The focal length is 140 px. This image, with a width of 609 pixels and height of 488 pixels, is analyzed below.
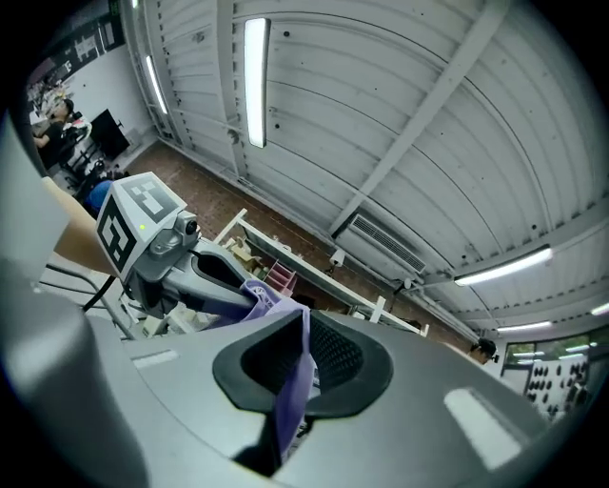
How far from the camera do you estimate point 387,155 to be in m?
0.993

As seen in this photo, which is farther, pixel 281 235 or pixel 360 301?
pixel 281 235

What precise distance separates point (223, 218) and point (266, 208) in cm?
75.8

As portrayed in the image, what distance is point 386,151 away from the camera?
1.105 meters

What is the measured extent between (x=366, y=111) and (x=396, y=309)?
9.302 feet

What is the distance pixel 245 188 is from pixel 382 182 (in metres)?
2.102

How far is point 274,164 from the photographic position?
2.010 metres

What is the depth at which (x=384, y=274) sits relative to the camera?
86.96 inches

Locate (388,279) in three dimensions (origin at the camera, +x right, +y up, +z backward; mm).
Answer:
(1380, -651, -2212)

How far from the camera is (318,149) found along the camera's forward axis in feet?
4.815

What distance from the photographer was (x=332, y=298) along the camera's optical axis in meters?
2.044

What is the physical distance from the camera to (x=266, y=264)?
2034mm

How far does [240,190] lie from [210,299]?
108.69 inches

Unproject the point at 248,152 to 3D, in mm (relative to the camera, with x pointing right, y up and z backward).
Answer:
(-957, 1449, -2058)

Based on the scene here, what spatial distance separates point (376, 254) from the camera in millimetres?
1927

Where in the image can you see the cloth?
[298, 376]

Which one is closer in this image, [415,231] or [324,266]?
[415,231]

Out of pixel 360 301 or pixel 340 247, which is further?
pixel 340 247
